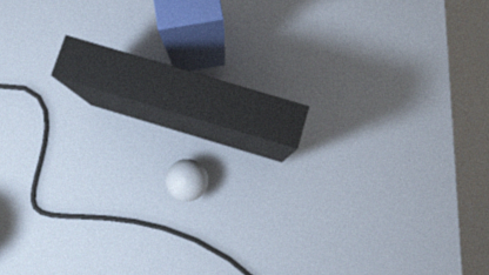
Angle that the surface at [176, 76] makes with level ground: 0 degrees
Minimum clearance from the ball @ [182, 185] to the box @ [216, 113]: 1.0 in
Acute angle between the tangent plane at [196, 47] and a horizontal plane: 90 degrees
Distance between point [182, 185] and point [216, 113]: 4.9 in
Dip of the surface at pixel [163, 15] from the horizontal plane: 0 degrees
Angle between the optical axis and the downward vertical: 7 degrees
